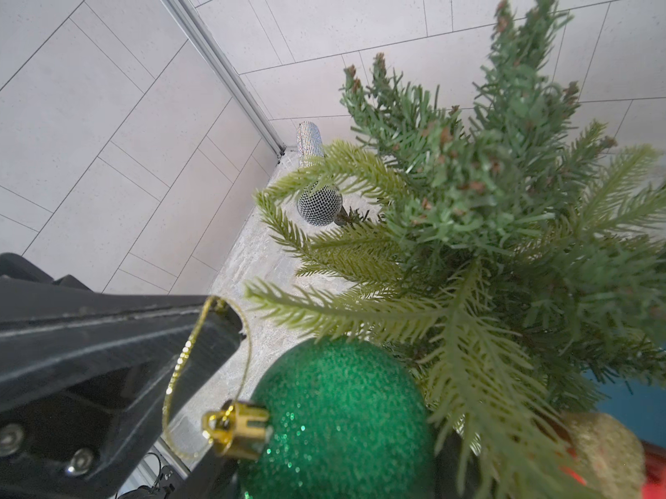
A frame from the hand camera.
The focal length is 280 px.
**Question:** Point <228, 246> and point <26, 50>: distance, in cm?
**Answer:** 47.0 centimeters

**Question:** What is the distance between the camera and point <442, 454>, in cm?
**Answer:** 6.9 centimeters

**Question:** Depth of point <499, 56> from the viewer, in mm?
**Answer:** 110 millimeters

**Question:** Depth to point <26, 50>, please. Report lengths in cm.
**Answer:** 43.9 centimeters

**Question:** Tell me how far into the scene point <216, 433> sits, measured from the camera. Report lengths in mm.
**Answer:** 64 millimeters

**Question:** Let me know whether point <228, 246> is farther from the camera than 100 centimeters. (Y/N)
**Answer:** N

